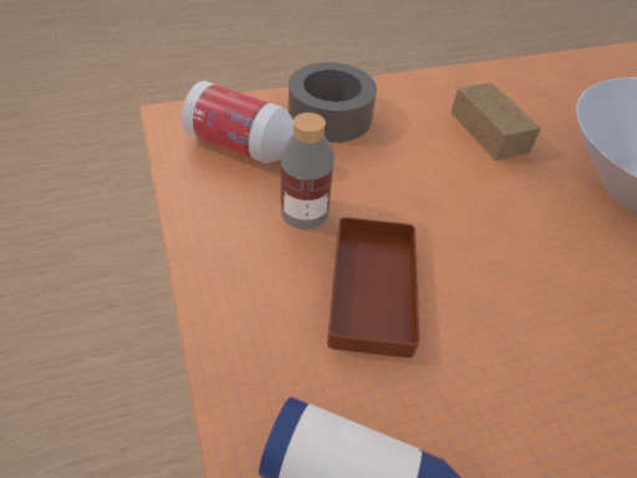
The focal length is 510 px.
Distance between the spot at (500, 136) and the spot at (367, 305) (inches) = 11.6 inches
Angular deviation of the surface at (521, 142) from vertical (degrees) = 0°
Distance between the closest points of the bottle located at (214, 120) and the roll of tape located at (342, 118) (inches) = 1.0 inches
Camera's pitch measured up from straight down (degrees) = 42°
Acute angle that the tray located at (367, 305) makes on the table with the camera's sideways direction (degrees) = 84°
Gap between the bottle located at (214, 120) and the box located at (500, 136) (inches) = 8.7 inches
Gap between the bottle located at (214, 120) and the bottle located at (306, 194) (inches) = 1.2 inches
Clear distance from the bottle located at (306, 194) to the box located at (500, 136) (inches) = 9.2 inches
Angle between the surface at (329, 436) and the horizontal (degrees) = 7°
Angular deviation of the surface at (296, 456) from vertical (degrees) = 57°
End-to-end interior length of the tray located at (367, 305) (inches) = 5.6 inches
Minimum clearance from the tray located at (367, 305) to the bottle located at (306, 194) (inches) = 0.8 inches
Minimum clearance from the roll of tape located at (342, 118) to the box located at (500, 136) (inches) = 4.5 inches
